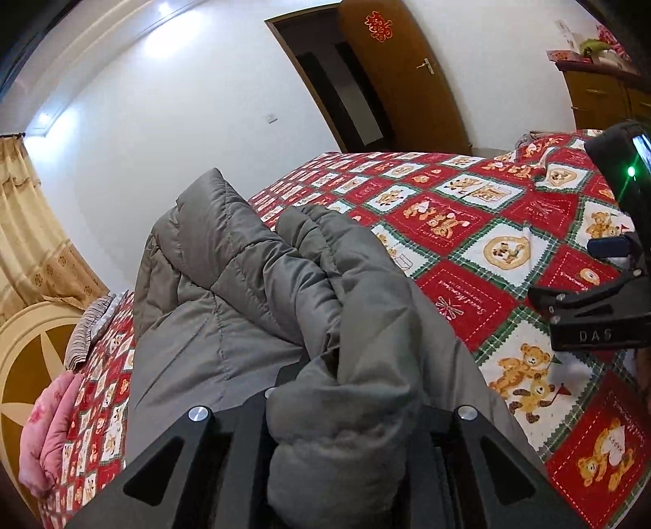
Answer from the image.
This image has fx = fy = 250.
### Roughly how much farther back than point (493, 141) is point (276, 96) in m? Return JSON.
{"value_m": 0.24}

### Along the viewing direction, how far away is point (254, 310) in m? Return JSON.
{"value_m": 0.19}

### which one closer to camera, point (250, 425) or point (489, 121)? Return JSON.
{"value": "point (250, 425)"}

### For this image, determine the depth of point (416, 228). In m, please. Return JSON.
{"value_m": 0.30}

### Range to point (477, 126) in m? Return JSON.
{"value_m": 1.48}

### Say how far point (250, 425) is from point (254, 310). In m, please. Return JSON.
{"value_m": 0.14}

